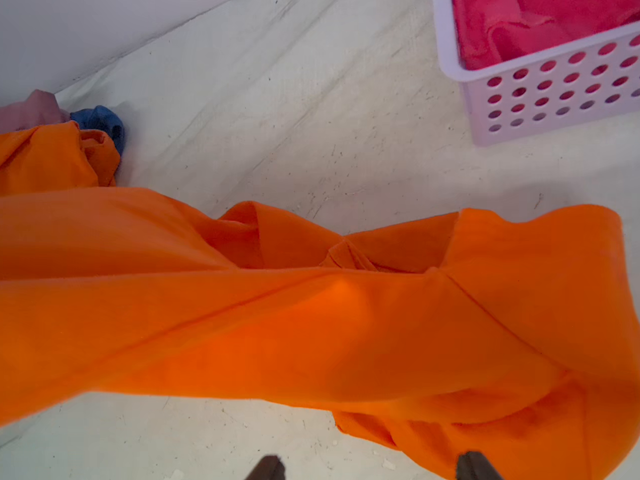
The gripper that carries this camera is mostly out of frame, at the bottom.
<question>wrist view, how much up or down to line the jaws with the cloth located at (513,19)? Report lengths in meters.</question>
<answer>Roughly 0.130 m up.</answer>
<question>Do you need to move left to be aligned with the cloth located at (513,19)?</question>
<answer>no</answer>
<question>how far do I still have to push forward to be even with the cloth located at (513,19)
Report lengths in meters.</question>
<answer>0.203 m ahead.</answer>
